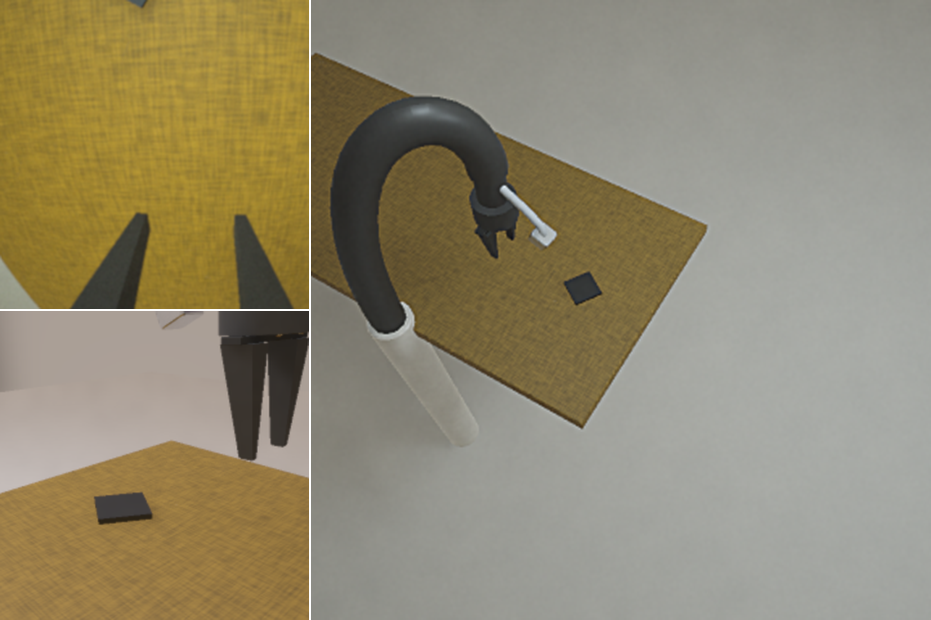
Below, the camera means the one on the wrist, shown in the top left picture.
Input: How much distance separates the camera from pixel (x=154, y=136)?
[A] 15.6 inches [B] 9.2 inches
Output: [B] 9.2 inches
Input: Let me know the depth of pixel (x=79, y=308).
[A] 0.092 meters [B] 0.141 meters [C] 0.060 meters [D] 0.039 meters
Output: [A] 0.092 meters
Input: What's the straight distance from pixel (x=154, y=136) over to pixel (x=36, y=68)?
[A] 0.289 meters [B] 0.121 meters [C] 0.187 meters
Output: [B] 0.121 meters
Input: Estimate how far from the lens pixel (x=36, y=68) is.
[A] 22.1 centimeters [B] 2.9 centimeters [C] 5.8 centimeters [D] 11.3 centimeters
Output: [A] 22.1 centimeters
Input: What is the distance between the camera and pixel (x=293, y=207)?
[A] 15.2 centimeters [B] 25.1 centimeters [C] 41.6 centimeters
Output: [B] 25.1 centimeters
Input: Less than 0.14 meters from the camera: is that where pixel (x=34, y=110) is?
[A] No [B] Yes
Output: [A] No
